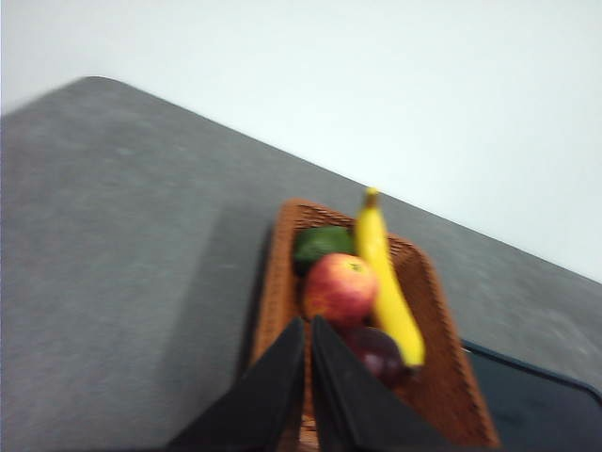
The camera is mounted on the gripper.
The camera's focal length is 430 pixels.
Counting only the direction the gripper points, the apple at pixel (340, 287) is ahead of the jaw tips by 0.23 meters.
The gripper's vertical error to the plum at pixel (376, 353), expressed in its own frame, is 0.14 meters down.
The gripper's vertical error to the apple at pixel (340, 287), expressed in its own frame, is 0.11 meters down.
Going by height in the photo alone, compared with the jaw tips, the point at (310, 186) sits higher.
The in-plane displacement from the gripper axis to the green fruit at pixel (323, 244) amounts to 0.01 meters right and 0.10 meters down.
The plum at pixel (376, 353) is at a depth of 0.33 meters.
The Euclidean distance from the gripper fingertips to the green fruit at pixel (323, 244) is 0.32 meters.
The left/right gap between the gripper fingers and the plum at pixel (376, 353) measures 0.05 meters right.
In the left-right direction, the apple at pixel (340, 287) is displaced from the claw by 0.03 meters right.
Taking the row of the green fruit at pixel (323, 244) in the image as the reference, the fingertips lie below it.
